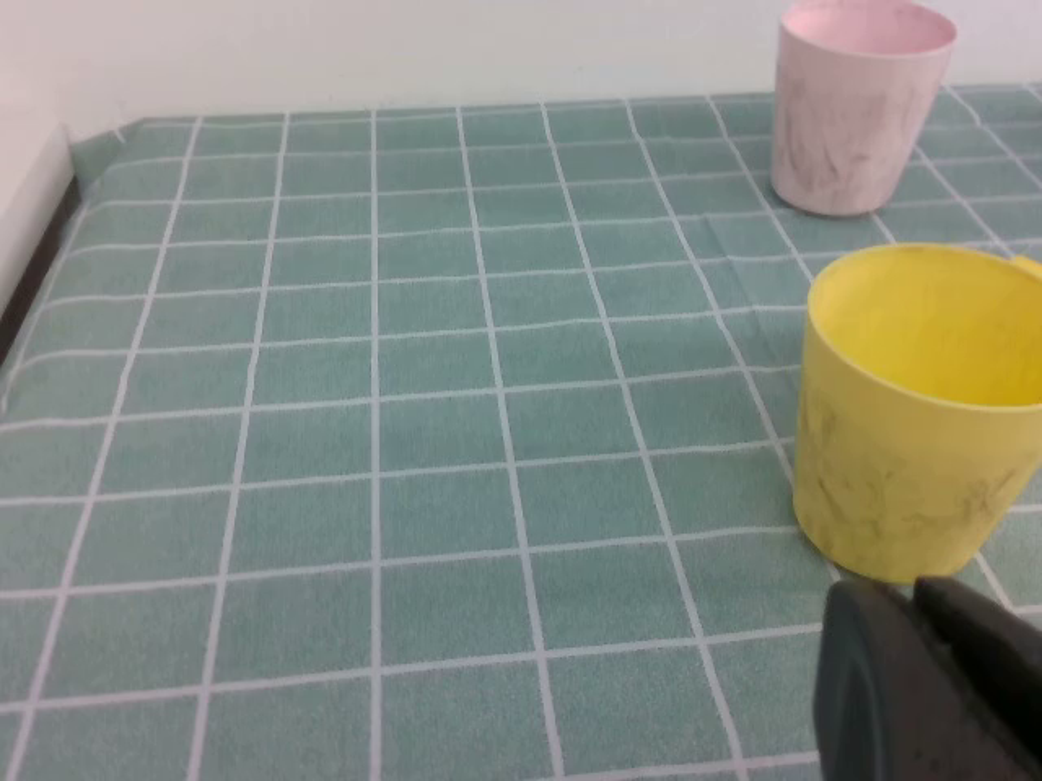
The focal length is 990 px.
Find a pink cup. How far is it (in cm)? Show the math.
Pixel: (855, 103)
Edges: (775, 104), (930, 110)
Size in pixels = sqrt((930 - 775)**2 + (110 - 104)**2) = 155 px
Actual size ~ 7.0 cm
Distance = focal length * actual size / size in pixels = 990 * 7.0 / 155 = 44.7 cm
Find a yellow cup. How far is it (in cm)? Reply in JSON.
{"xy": [922, 409], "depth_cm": 25.9}
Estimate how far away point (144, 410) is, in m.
0.39
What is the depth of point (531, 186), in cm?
52.9
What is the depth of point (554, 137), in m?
0.57
